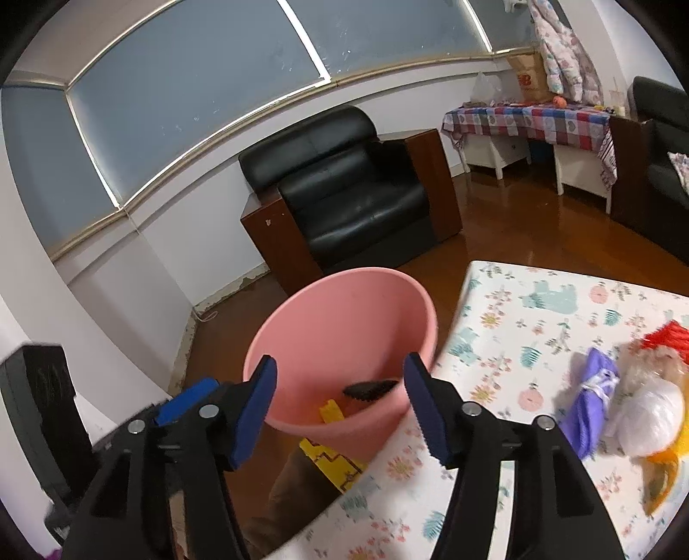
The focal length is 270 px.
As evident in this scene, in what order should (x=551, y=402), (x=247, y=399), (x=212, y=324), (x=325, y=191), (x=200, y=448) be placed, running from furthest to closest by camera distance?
(x=212, y=324), (x=325, y=191), (x=551, y=402), (x=247, y=399), (x=200, y=448)

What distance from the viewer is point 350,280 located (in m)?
0.36

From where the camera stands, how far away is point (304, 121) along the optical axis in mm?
1336

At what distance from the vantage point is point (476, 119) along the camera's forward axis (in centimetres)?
134.6

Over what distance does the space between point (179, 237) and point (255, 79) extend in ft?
3.73

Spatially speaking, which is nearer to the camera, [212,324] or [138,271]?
[138,271]

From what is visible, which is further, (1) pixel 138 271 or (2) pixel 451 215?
(1) pixel 138 271

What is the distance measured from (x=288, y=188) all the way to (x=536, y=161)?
1876mm

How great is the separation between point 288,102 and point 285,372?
1.56m

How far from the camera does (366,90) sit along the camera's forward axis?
4.405 ft

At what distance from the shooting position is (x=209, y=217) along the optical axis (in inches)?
59.82

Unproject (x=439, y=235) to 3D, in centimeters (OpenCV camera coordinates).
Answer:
(45.5, -26.3, 117.8)

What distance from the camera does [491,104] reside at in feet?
4.08

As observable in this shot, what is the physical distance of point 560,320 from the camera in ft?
0.65

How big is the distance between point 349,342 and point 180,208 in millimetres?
1594

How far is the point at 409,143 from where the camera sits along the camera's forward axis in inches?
36.46

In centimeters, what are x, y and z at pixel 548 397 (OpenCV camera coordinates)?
(17.1, 8.8, 15.7)
